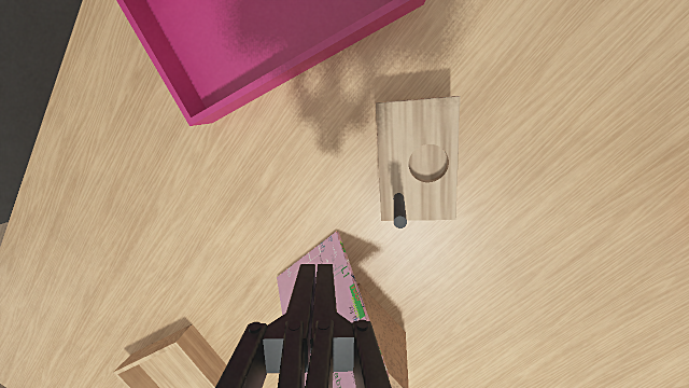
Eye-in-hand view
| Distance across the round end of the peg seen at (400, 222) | 0.8 centimetres |
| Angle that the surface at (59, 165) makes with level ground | 0° |
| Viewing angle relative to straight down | 20° |
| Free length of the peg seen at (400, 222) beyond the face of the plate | 4.6 centimetres |
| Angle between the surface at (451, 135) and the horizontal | 0° |
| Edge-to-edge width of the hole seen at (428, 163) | 2.8 centimetres |
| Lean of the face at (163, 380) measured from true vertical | 89° |
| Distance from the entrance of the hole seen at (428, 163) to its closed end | 0.8 centimetres |
